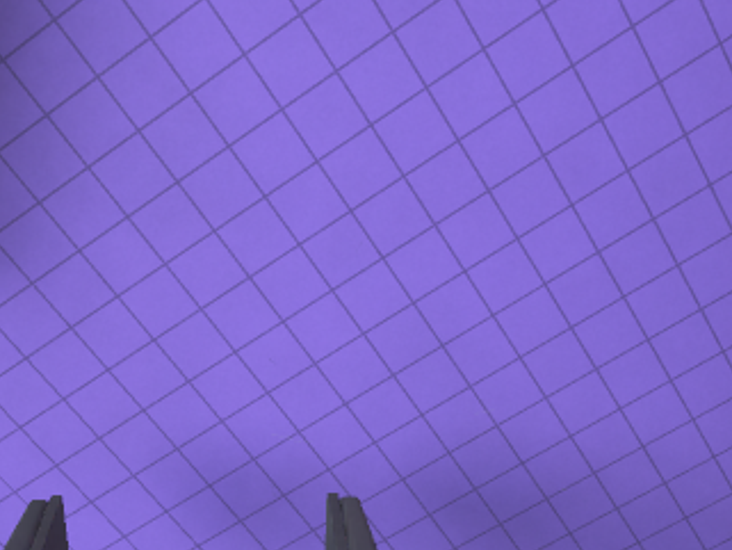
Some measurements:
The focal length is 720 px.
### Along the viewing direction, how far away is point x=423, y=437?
18.0cm.

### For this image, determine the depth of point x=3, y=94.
13.2cm.

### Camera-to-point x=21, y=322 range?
15.1cm.

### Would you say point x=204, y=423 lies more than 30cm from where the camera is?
No.

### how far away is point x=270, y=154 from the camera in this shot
14.7cm.

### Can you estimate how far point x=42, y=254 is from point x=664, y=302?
14.0cm.

